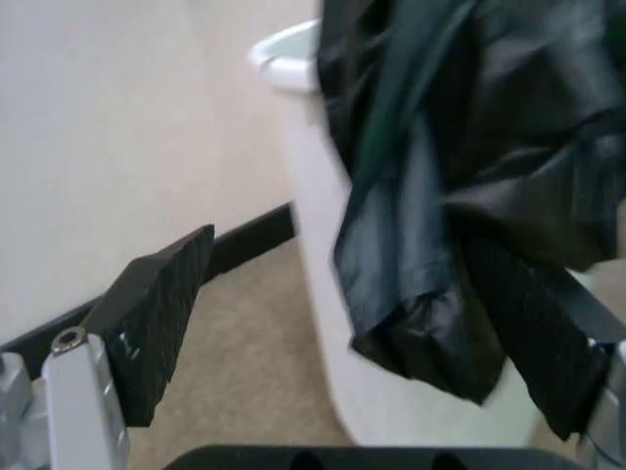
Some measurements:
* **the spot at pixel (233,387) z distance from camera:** 14.6 inches.
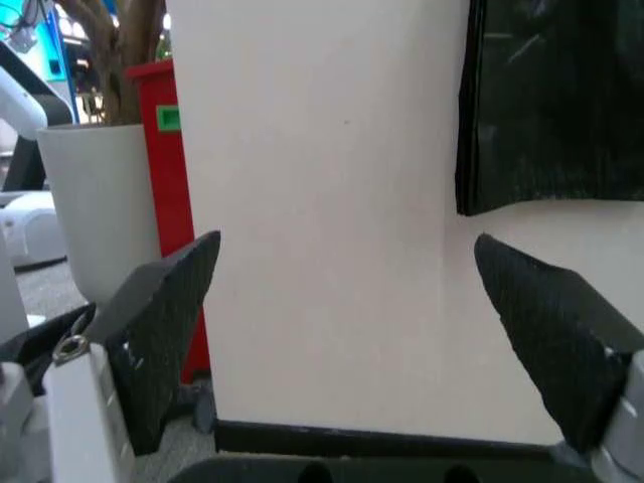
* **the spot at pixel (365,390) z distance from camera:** 24.2 inches.
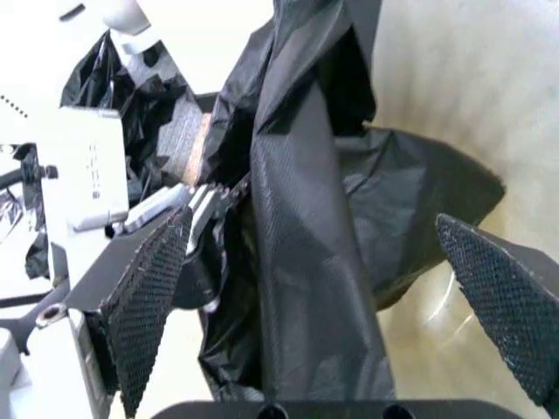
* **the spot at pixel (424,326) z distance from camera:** 17.3 inches.
